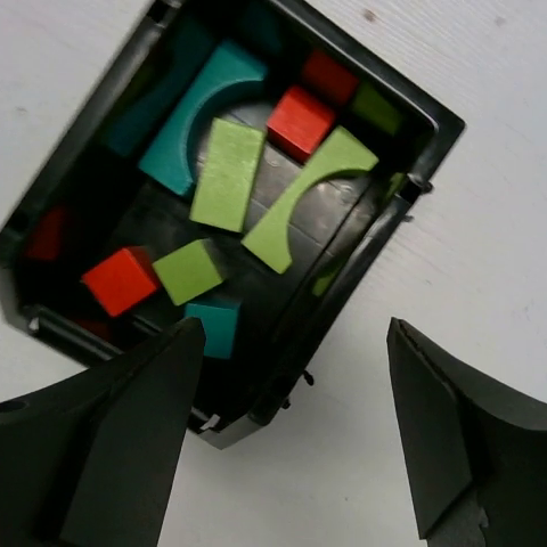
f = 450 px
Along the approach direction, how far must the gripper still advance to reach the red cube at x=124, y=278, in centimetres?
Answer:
Around 5.2 centimetres to go.
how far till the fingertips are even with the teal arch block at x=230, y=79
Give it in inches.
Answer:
Around 4.8 inches forward.
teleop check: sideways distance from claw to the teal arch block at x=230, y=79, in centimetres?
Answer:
I'd say 3.3 centimetres to the left.
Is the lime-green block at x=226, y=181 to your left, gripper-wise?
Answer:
Yep.
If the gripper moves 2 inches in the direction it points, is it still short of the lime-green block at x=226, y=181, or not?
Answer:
Yep.
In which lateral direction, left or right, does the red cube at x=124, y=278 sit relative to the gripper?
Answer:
Confirmed: left.
